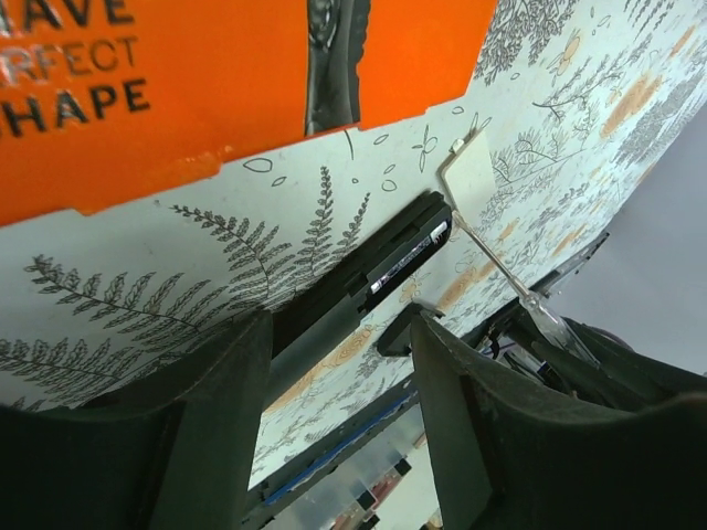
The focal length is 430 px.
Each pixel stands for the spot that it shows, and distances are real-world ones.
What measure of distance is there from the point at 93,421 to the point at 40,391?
0.074m

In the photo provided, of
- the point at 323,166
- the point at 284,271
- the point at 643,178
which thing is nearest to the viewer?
the point at 323,166

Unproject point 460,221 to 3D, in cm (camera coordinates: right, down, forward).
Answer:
(5.7, -2.4, 21.4)

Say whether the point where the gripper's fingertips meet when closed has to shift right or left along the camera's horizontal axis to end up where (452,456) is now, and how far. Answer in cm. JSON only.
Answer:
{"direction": "right", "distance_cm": 2.5}

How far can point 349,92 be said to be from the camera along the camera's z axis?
0.075 meters

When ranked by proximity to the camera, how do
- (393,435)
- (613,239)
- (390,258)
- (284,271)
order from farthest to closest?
(613,239), (393,435), (390,258), (284,271)

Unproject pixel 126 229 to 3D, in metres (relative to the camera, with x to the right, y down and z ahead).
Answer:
(-0.046, -0.008, 0.091)

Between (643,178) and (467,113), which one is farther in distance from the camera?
(643,178)

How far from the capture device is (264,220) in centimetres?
11.8

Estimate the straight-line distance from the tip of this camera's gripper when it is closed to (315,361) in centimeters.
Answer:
3.4

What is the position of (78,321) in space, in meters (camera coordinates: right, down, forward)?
(-0.060, 0.012, 0.097)

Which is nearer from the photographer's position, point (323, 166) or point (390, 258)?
point (323, 166)

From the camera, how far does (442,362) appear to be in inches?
4.08

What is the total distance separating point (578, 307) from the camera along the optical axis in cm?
80.3

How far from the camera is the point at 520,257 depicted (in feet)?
1.250

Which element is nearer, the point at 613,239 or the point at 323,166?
the point at 323,166

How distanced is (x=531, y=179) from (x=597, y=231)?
451 mm

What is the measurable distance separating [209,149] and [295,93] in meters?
0.016

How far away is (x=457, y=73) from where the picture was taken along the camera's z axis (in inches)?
3.61

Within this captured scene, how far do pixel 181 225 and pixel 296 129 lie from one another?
0.043m

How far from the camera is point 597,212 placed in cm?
51.8

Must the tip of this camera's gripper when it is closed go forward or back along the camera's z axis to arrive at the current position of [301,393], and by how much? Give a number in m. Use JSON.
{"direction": "forward", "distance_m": 0.076}

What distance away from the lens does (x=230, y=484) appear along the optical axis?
100 mm

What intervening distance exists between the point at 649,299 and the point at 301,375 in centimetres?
74.7

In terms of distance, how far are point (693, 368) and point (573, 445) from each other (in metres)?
0.861

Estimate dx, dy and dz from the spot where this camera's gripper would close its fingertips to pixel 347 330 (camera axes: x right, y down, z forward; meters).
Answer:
(0.002, 0.007, 0.026)

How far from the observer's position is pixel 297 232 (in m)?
0.133
